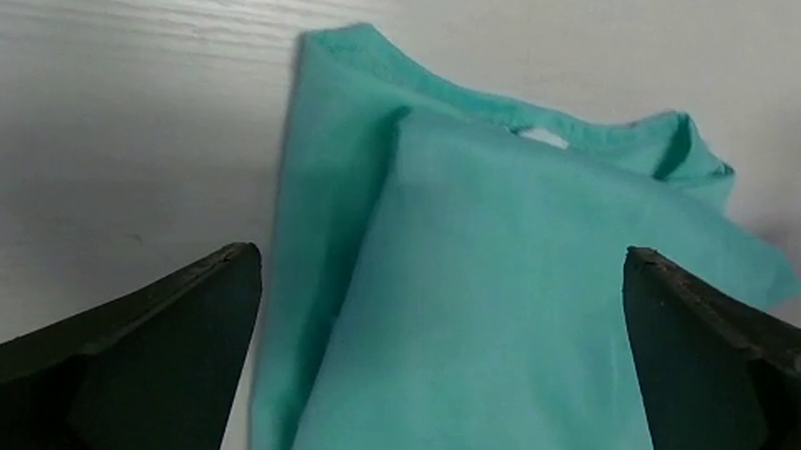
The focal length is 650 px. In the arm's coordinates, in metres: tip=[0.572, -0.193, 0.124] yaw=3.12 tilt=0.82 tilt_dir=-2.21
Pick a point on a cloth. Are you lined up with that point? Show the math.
Cloth: at (471, 430)
Where the gripper would land if lowered straight down: (301, 174)
Gap right in the image ≈ 0.062 m
Gap up in the image ≈ -0.117 m
Image right, in the arm's axes = (cos(yaw), sin(yaw)) = (cos(3.12), sin(3.12)) = (-1.000, 0.022)
Image up, in the arm's axes = (-sin(yaw), cos(yaw)) = (-0.022, -1.000)
Move = gap right * image right + gap up * image up = 0.062 * (-1.000, 0.022) + (-0.117) * (-0.022, -1.000) = (-0.059, 0.118) m
Goal = tip + move = (0.572, -0.193) + (-0.059, 0.118) = (0.513, -0.075) m
Distance to move = sqrt((-0.059)^2 + 0.118^2) = 0.132 m
Lined up (within 0.02 m)? 0.132 >= 0.02, so no
